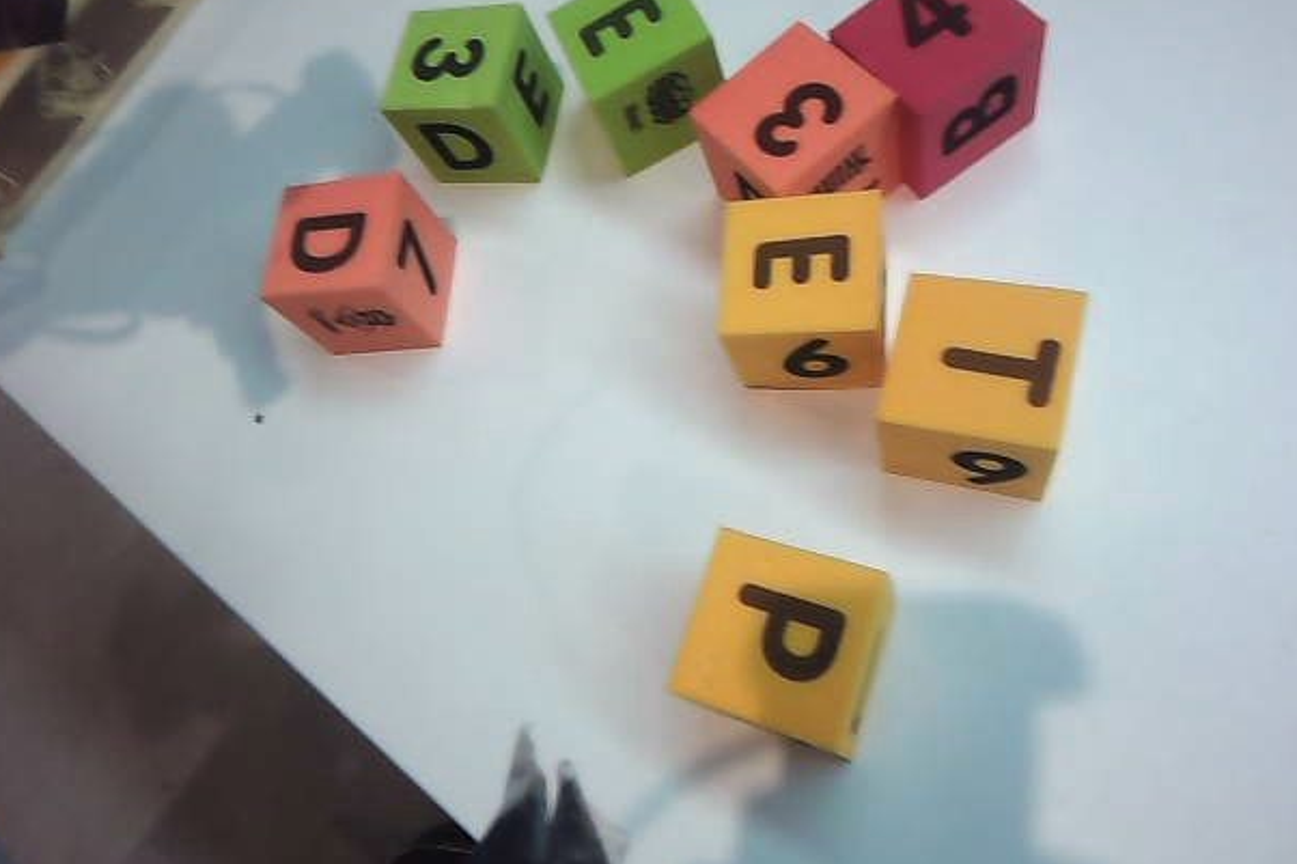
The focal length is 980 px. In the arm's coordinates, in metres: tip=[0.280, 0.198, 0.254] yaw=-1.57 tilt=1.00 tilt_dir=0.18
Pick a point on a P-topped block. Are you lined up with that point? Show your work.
P-topped block: at (787, 628)
Going straight down, the gripper lands at: (815, 850)
Error right in the image ≈ 0.001 m
Error up in the image ≈ 0.056 m
Image right, in the arm's axes = (cos(yaw), sin(yaw)) = (cos(-1.57), sin(-1.57)) = (0.001, -1.000)
Image up, in the arm's axes = (-sin(yaw), cos(yaw)) = (1.000, 0.001)
Move = error right × image right + error up × image up = 0.001 × (0.001, -1.000) + 0.056 × (1.000, 0.001) = (0.056, -0.001) m
New position = tip + move = (0.280, 0.198) + (0.056, -0.001) = (0.336, 0.197) m
Length of the move = √(0.056² + (-0.001)²) = 0.056 m
Lined up (within 0.02 m)? 0.056 ≥ 0.02, so no
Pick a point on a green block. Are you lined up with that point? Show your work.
Green block: at (477, 85)
Going straight down, the gripper lands at: (815, 850)
Error right in the image ≈ -0.109 m
Error up in the image ≈ 0.269 m
Image right, in the arm's axes = (cos(yaw), sin(yaw)) = (cos(-1.57), sin(-1.57)) = (0.001, -1.000)
Image up, in the arm's axes = (-sin(yaw), cos(yaw)) = (1.000, 0.001)
Move = error right × image right + error up × image up = -0.109 × (0.001, -1.000) + 0.269 × (1.000, 0.001) = (0.269, 0.109) m
New position = tip + move = (0.280, 0.198) + (0.269, 0.109) = (0.549, 0.307) m
Length of the move = √(0.269² + 0.109²) = 0.290 m
Lined up (within 0.02 m)? 0.290 ≥ 0.02, so no
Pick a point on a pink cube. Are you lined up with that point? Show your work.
Pink cube: at (944, 37)
Going straight down, the gripper lands at: (815, 850)
Error right in the image ≈ 0.063 m
Error up in the image ≈ 0.250 m
Image right, in the arm's axes = (cos(yaw), sin(yaw)) = (cos(-1.57), sin(-1.57)) = (0.001, -1.000)
Image up, in the arm's axes = (-sin(yaw), cos(yaw)) = (1.000, 0.001)
Move = error right × image right + error up × image up = 0.063 × (0.001, -1.000) + 0.250 × (1.000, 0.001) = (0.250, -0.063) m
New position = tip + move = (0.280, 0.198) + (0.250, -0.063) = (0.530, 0.135) m
Length of the move = √(0.250² + (-0.063)²) = 0.258 m
Lined up (within 0.02 m)? 0.258 ≥ 0.02, so no
